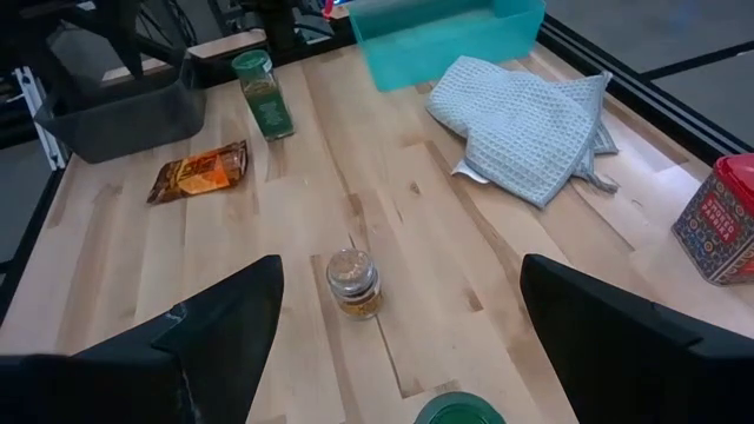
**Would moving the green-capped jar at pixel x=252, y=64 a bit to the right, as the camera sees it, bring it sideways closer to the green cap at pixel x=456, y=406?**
yes

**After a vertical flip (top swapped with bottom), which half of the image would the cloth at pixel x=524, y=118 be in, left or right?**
right

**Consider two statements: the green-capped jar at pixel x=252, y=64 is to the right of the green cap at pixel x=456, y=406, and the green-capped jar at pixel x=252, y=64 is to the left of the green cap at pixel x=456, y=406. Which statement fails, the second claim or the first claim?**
the first claim

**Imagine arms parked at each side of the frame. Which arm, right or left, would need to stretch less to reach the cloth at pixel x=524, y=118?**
right

